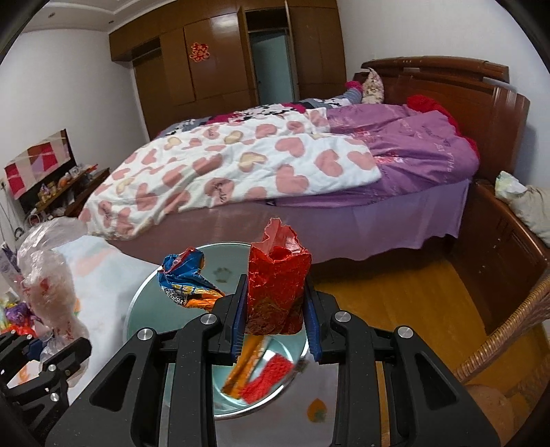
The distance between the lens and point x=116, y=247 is 74 cm.
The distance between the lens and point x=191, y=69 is 235 cm.
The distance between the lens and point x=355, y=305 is 80 cm.
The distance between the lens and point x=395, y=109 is 101 cm.
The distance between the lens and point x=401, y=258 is 94 cm.
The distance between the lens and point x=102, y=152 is 224 cm.
